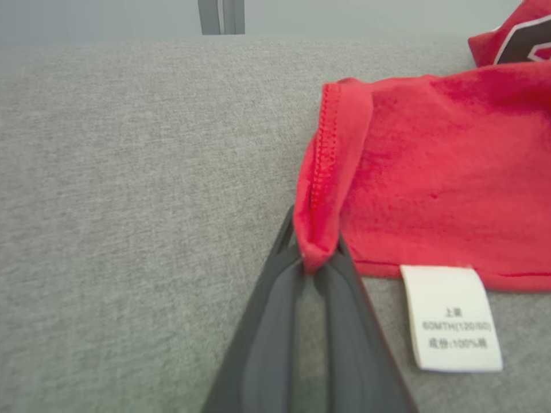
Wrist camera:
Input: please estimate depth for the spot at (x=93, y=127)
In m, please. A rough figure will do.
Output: 0.14 m.
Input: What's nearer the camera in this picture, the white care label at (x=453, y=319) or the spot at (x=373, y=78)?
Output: The white care label at (x=453, y=319).
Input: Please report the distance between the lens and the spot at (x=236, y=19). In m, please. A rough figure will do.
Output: 0.50 m.
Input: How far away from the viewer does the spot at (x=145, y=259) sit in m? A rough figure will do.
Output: 0.10 m.
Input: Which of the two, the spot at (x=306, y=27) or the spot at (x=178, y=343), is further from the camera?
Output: The spot at (x=306, y=27).
